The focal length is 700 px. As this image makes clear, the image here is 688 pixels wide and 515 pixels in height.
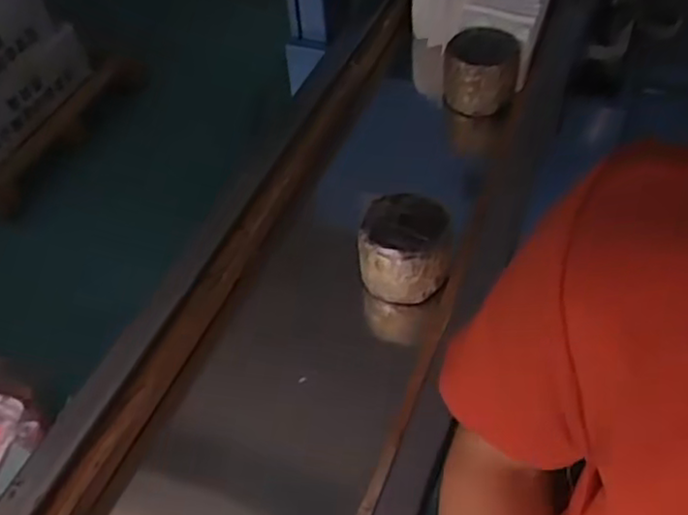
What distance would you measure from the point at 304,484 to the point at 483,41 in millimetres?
1832

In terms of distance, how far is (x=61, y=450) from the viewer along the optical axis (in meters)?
0.576

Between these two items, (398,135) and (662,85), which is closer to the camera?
(662,85)

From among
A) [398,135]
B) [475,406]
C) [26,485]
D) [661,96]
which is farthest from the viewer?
[398,135]

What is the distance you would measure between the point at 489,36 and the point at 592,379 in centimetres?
71.7

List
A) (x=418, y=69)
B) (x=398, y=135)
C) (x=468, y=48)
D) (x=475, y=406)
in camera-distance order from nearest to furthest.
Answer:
(x=475, y=406) → (x=468, y=48) → (x=418, y=69) → (x=398, y=135)

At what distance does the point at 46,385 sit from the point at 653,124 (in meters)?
1.774

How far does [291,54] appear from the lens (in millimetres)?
1376

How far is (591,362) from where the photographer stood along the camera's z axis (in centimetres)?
25.0

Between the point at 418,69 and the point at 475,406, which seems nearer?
the point at 475,406

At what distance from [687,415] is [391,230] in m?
0.432

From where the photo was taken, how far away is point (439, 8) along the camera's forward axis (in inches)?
38.55

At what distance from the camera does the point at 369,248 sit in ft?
2.169

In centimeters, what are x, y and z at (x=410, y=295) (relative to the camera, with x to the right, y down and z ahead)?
(6.6, 3.8, 69.4)

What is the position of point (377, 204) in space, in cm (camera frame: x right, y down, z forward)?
(3.3, -5.2, 68.4)

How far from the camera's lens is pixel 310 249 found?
150.8 cm

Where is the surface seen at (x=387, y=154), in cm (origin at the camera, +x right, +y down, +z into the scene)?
(8.1, -19.5, 131.4)

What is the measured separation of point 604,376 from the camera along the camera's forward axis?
250 millimetres

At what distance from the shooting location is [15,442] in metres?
1.463

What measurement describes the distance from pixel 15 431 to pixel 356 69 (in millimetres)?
1043

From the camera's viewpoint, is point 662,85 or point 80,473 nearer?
point 80,473

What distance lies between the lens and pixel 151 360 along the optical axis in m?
0.641

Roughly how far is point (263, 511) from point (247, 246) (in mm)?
1787
